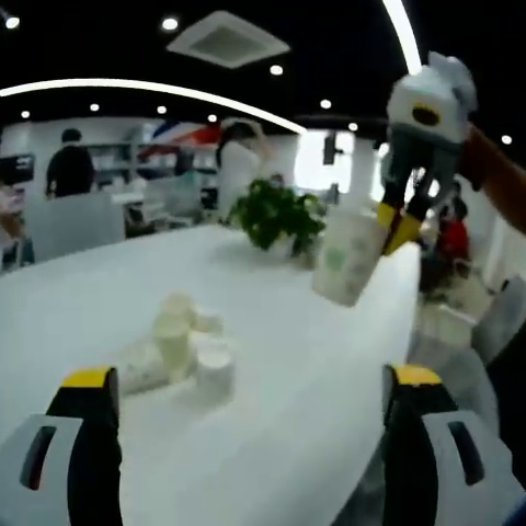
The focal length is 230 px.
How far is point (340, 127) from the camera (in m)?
4.581
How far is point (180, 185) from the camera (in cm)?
268.8
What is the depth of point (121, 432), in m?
0.245
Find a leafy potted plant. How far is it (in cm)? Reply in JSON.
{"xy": [272, 214], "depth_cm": 76.6}
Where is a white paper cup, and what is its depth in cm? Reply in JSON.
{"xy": [355, 238], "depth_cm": 18.5}
